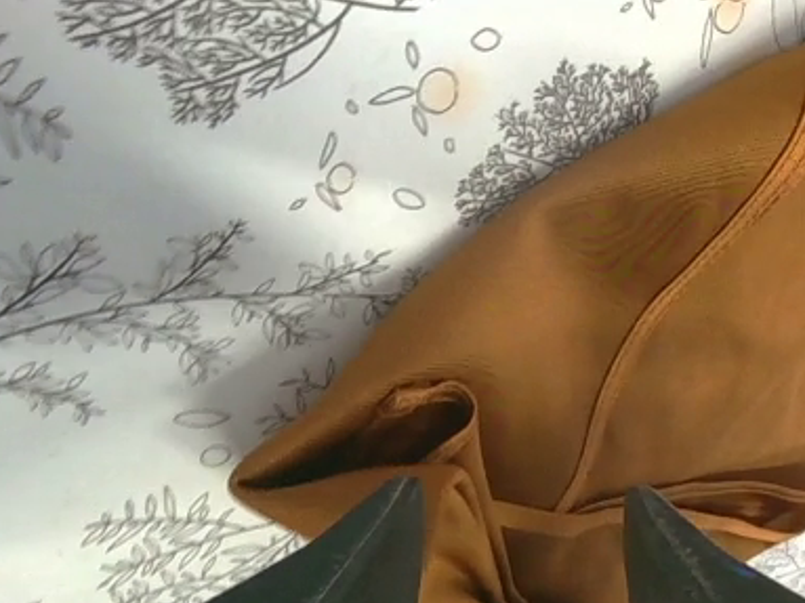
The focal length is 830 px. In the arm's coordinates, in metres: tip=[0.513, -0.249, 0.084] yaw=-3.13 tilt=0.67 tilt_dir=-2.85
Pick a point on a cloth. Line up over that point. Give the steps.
Cloth: at (682, 320)
Where the gripper would land: (392, 375)
Offset right in the picture ≈ 0.100 m
Offset up in the picture ≈ -0.031 m, after correcting for the viewing angle (in raw pixels, the point is above the landing spot)
Picture right, in the arm's axes = (cos(yaw), sin(yaw)) = (cos(-3.13), sin(-3.13)) = (-1.000, -0.012)
Picture up, in the arm's axes = (-sin(yaw), cos(yaw)) = (0.012, -1.000)
Move = offset right · picture right + offset up · picture up = 0.100 · (-1.000, -0.012) + (-0.031) · (0.012, -1.000) = (-0.100, 0.030) m
Goal = tip + move = (0.513, -0.249) + (-0.100, 0.030) = (0.413, -0.219) m
Length of the move = √((-0.100)² + 0.030²) = 0.104 m
Lined up before the move (within 0.02 m)? 0.104 ≥ 0.02, so no
